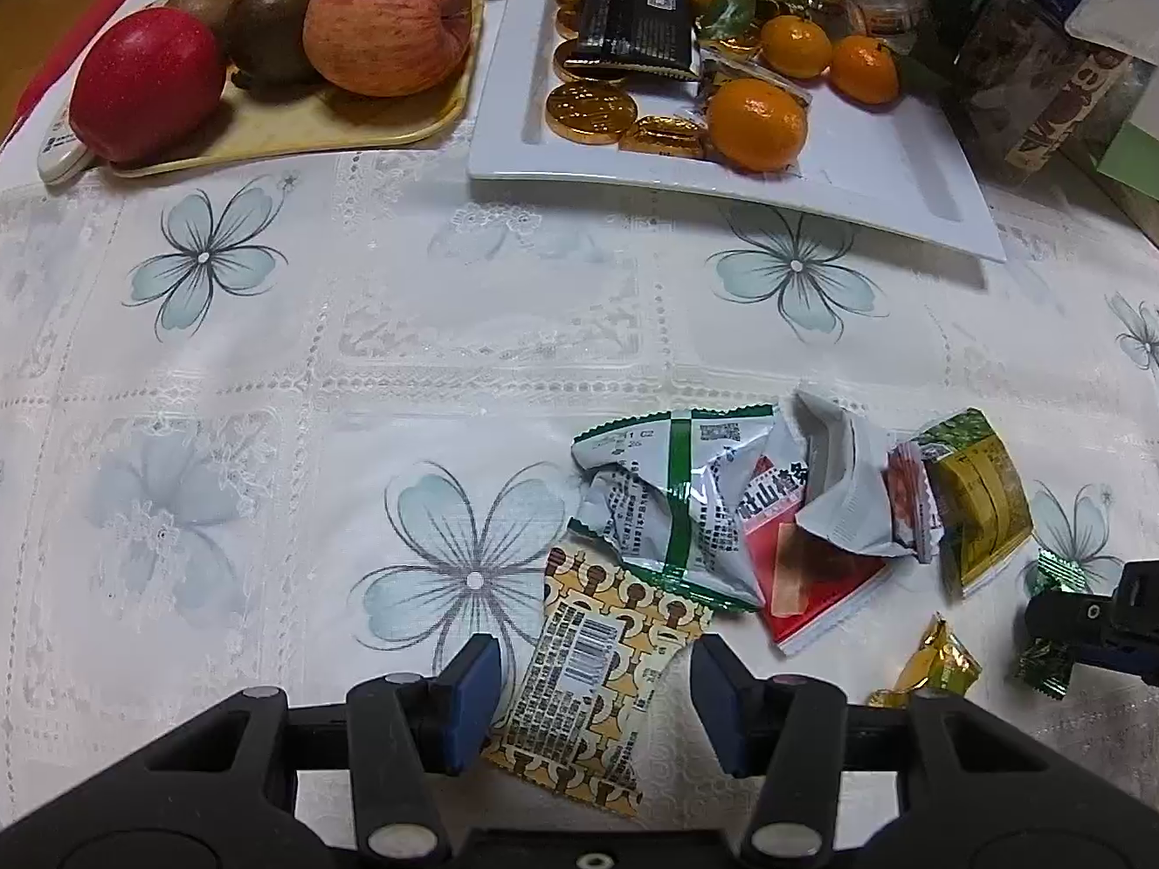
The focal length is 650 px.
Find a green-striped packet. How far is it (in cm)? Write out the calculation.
Location: (657, 501)
Edges: (663, 587), (675, 411)
Size in the image = √((675 − 663)² + (587 − 411)²) = 176 px
True size ≈ 5.6 cm
Distance from the camera = focal length × true size / size in the image = 650 × 5.6 / 176 = 20.7 cm
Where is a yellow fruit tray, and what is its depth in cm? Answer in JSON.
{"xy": [307, 119], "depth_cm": 25.2}
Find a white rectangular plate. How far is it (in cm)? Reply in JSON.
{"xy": [894, 170], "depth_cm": 28.2}
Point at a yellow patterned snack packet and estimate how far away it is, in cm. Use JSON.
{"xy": [569, 730], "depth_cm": 19.2}
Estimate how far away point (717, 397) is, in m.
0.23
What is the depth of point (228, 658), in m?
0.19
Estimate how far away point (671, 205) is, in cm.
25.7
